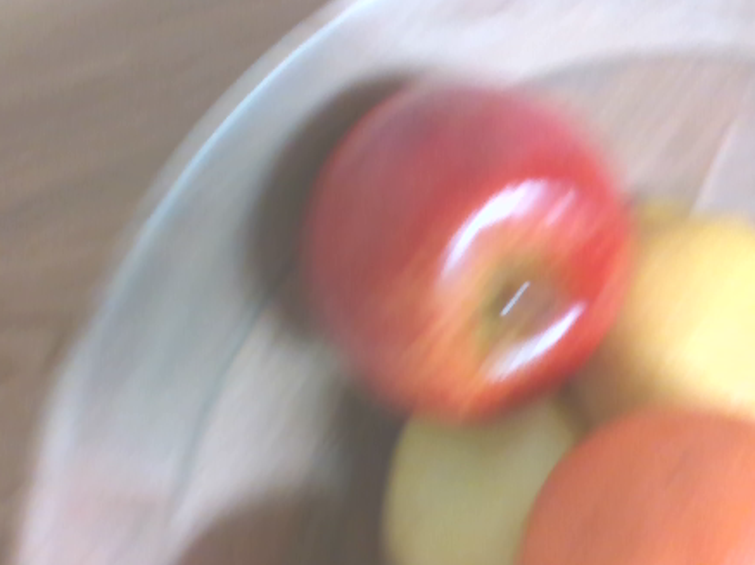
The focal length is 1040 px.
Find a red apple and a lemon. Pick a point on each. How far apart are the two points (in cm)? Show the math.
Red apple: at (467, 251), depth: about 22.0 cm
Lemon: at (719, 330), depth: about 24.8 cm
Difference across the image: about 6.5 cm
Depth difference = 24.8 - 22.0 = 2.8 cm
Straight-line distance = sqrt(difference across the image^2 + depth difference^2) = sqrt(6.5^2 + 2.8^2) = 7.1 cm
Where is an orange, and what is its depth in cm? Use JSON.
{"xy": [700, 553], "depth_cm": 20.0}
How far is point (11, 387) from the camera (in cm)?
35.7
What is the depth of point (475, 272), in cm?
22.2
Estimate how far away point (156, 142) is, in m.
0.37
